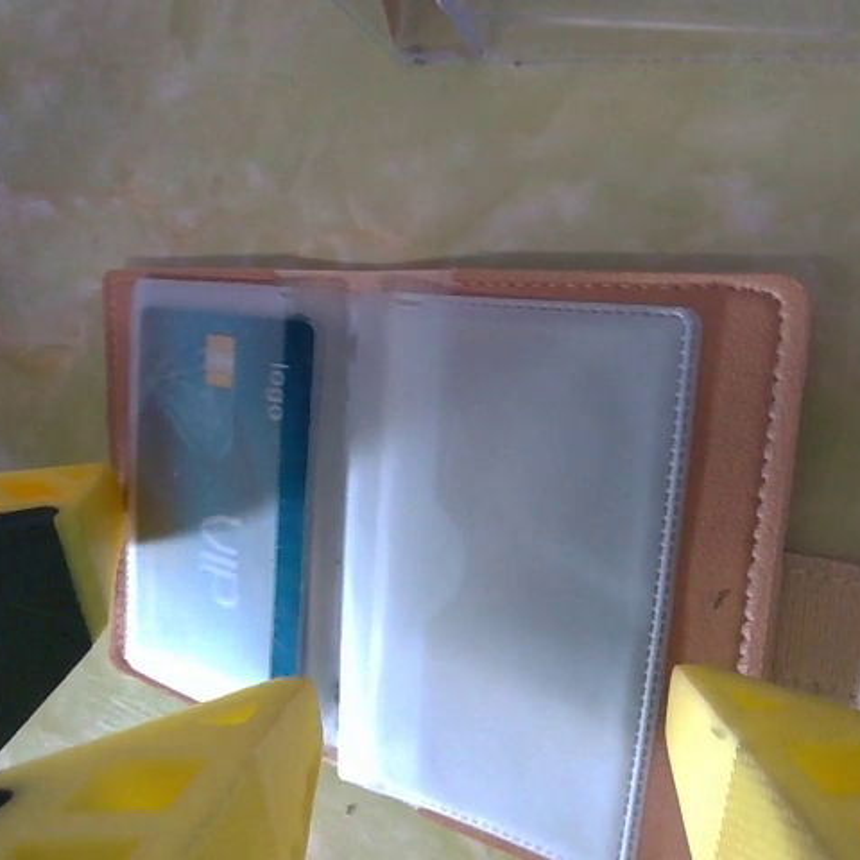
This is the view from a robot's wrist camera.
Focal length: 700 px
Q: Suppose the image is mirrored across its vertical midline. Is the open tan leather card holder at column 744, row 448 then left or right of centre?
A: left
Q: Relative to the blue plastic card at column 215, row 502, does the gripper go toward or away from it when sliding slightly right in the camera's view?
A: away from
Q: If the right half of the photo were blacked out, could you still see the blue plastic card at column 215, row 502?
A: yes
